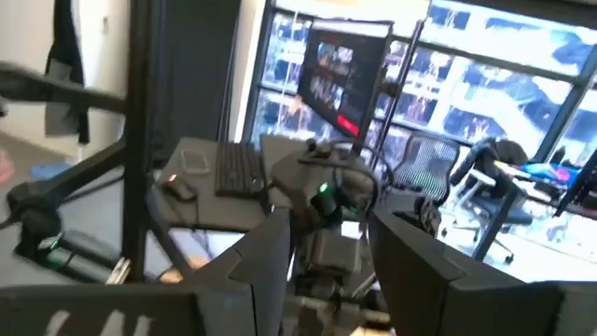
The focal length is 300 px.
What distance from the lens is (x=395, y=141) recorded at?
141.23 inches

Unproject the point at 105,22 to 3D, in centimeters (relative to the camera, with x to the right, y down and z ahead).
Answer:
(-163.7, -119.8, 246.1)

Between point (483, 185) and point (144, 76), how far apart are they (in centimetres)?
325.6

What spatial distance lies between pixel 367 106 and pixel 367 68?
113 millimetres

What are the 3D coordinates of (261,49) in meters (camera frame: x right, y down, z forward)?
(-0.502, -1.375, 3.468)

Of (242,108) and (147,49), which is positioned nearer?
(147,49)

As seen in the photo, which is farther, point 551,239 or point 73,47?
point 551,239

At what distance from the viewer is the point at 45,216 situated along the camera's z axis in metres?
0.61

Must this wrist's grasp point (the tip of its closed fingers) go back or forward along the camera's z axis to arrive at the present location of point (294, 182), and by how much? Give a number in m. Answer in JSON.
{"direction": "forward", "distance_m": 0.201}

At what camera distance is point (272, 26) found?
3451mm

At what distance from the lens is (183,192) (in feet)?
2.88

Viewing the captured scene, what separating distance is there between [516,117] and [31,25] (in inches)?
172.96

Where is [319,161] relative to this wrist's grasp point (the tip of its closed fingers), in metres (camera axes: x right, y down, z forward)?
(0.004, -0.027, 0.209)

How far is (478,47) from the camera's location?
322.7cm

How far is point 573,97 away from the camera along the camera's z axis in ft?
10.18

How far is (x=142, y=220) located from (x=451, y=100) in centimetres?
355.2

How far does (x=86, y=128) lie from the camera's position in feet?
8.30

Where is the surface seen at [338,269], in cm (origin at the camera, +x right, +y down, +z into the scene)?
(3.1, 9.6, 29.2)

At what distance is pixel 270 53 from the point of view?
11.549 ft

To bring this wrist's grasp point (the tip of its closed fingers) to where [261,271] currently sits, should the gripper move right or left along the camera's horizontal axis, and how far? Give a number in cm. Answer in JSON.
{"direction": "left", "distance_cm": 2.0}

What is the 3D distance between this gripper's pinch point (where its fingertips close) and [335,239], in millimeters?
198

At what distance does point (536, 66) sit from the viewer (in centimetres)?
313.8

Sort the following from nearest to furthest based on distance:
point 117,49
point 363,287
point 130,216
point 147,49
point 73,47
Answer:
point 363,287 → point 147,49 → point 130,216 → point 73,47 → point 117,49

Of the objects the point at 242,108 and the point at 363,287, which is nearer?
the point at 363,287

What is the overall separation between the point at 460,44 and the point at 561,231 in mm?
2198

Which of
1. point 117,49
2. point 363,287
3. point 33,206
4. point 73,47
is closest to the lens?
point 363,287

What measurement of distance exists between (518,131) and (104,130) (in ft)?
13.68
